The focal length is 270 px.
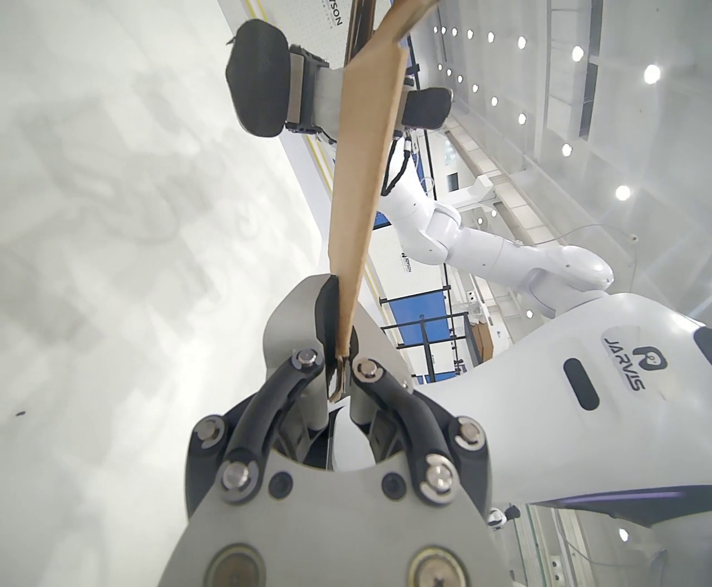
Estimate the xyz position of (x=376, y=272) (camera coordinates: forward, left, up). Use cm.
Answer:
(397.0, -54.4, 38.0)

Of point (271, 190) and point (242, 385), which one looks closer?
point (242, 385)

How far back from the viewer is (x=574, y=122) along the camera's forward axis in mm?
3590

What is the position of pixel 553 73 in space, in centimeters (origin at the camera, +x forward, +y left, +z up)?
(356.6, -314.2, 330.6)

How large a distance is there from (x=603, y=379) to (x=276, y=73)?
0.454 m

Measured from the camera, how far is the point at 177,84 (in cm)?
29.8

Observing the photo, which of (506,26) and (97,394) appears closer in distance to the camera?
(97,394)

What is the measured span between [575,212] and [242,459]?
5588 millimetres

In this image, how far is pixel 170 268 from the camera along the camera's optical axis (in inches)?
9.88

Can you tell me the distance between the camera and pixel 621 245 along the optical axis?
10.956 feet

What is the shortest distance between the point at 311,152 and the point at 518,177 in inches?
174.90

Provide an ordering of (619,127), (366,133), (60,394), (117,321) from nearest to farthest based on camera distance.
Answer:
(366,133), (60,394), (117,321), (619,127)

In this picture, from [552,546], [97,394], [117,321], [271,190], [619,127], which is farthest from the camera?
[552,546]

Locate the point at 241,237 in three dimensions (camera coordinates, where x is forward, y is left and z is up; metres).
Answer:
(0.375, 0.140, 0.087)

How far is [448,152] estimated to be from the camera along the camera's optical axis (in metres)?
5.715

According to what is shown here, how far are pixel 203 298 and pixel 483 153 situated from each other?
275.62 inches

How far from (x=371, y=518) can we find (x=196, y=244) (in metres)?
0.306

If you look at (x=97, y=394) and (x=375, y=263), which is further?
(x=375, y=263)

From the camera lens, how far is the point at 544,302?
20.23 inches

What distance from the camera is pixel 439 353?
3.676 m

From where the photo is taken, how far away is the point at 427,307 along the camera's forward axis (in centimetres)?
382.2

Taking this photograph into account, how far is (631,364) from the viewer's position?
287 mm

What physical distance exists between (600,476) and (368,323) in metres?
0.392
